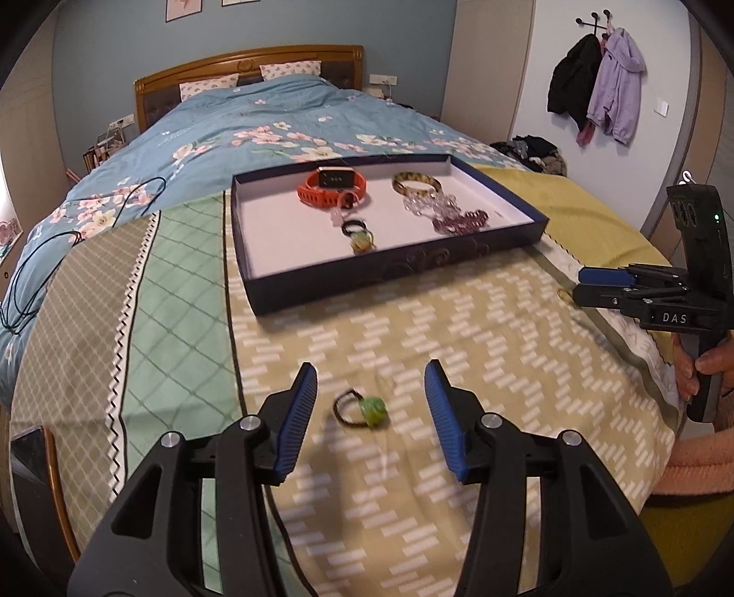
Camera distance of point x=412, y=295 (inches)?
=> Depth: 7.9 in.
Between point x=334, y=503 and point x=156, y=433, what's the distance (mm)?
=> About 102 mm apart.
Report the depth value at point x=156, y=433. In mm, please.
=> 107 mm from the camera.
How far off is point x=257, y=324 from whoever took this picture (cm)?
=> About 17.0 cm.
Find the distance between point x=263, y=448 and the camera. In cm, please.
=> It's about 6.5 cm away.
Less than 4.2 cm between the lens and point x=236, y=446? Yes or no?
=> No.
